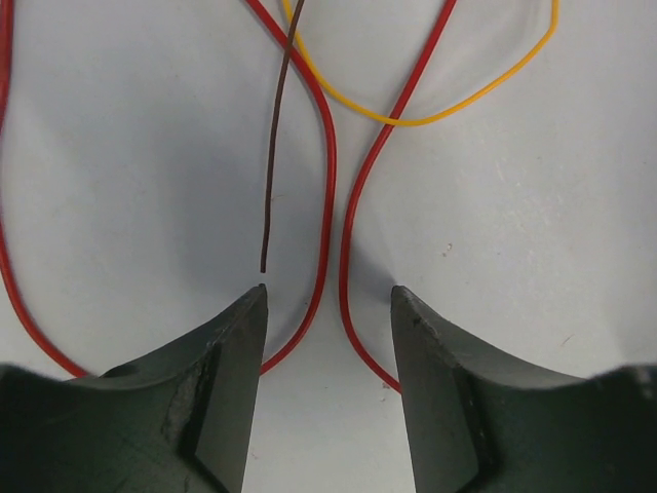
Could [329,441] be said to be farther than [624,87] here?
Yes

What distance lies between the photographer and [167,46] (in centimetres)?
13.6

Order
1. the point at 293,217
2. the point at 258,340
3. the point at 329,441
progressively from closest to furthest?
the point at 258,340 < the point at 293,217 < the point at 329,441

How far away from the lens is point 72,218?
150 millimetres

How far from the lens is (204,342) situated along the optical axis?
0.308ft

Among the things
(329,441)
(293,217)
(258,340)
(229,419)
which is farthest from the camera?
(329,441)

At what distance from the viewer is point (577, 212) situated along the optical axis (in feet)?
0.48

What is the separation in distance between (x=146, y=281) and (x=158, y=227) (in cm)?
2.3

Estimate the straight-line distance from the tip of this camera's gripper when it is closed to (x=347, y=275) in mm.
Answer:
11

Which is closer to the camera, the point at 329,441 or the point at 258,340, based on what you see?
the point at 258,340

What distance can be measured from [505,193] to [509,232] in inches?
0.59

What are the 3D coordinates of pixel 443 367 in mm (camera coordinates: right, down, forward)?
(22, 23, 78)

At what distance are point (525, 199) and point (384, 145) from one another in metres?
0.06

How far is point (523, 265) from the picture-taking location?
0.15 m

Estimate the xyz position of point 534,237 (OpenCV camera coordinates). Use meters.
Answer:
(0.076, -0.004, 0.150)

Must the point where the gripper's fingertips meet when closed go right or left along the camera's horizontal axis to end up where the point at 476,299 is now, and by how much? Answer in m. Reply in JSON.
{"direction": "right", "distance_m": 0.058}

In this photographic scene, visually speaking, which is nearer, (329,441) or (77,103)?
(77,103)

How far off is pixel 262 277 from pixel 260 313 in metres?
0.03

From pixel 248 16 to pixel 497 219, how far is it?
113 millimetres

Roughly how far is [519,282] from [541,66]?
0.08 meters

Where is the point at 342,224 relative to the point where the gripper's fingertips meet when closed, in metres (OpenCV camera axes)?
(0.006, -0.027, 0.000)

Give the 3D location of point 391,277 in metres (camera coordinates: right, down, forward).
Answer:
(0.023, 0.011, 0.154)

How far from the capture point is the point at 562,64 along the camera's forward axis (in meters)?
0.14

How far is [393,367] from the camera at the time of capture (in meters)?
0.16

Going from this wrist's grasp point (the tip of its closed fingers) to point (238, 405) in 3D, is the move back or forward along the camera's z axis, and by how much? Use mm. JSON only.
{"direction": "back", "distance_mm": 49}

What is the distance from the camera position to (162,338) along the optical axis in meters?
0.16

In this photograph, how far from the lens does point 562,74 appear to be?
5.39 inches
